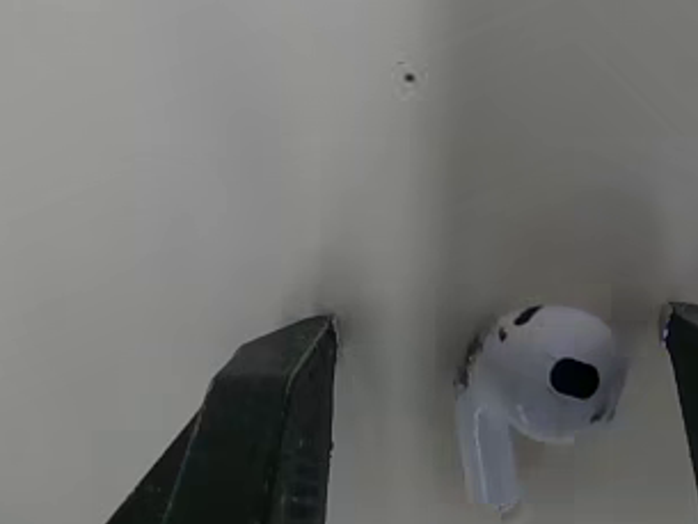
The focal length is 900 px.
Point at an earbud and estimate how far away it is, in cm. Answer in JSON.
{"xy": [541, 383], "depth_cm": 9.9}
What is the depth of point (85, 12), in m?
0.089
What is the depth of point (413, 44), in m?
0.092
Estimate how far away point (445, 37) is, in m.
0.091
